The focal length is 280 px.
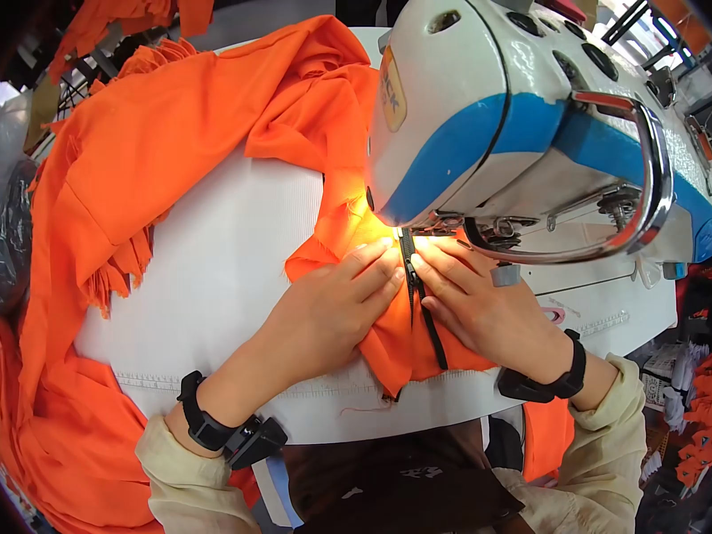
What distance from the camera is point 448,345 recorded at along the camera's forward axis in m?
0.238

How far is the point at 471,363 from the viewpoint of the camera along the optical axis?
22.7 cm

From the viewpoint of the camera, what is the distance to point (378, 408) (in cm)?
24.3

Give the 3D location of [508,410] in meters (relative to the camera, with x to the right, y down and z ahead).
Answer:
(0.352, 0.332, 0.498)

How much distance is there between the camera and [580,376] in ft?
0.554

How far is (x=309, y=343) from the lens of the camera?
19.0 centimetres

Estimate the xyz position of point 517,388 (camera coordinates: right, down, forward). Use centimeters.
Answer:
(15.6, 11.7, 21.4)

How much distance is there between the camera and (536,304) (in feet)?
0.638

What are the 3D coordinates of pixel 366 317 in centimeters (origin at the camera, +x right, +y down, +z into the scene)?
(0.8, 3.7, 20.0)

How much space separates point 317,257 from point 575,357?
0.251 m

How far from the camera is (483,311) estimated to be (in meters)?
0.196

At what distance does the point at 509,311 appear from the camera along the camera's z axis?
18.8 centimetres

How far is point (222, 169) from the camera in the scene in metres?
0.265
